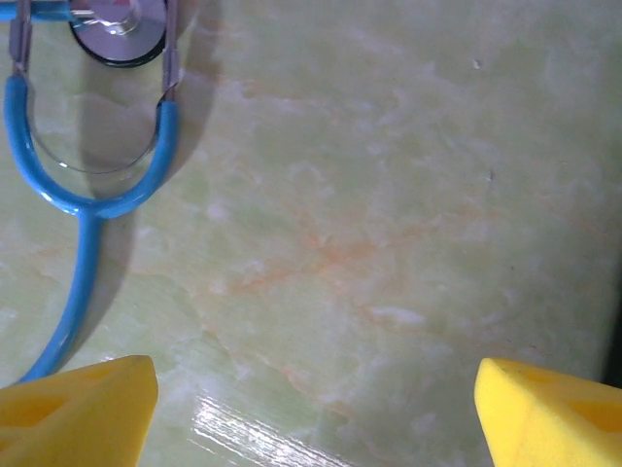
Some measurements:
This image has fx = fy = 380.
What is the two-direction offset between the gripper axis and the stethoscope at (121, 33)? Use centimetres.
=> Left 9.0 centimetres / up 6.8 centimetres
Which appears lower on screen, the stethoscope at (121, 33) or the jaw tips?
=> The jaw tips
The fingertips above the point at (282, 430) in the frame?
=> Yes
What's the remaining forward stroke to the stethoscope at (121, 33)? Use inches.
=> About 4.9 inches
